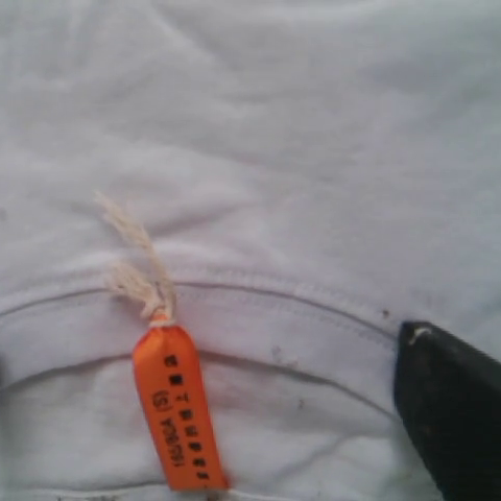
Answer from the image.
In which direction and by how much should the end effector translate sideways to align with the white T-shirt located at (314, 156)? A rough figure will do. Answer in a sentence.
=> Seen from the wrist camera, the white T-shirt located at (314, 156) is offset from the fingertips by 3 centimetres right.
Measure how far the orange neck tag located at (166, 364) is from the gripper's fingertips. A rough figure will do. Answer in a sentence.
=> The straight-line distance between the gripper tips and the orange neck tag located at (166, 364) is 1 centimetre.
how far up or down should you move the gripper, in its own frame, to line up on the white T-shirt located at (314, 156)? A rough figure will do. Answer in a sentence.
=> The up/down move of the end effector in its own frame that lines it up with the white T-shirt located at (314, 156) is 5 centimetres up.
